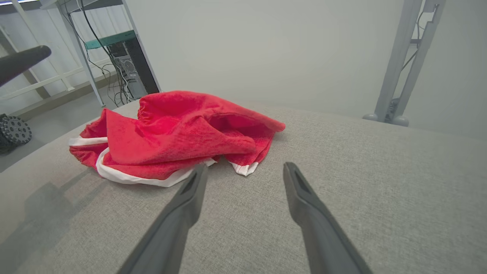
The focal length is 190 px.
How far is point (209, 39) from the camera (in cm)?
66.3
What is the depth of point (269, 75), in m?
0.629
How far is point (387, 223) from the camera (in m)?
0.154
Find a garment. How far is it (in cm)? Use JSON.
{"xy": [191, 128], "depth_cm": 20.4}
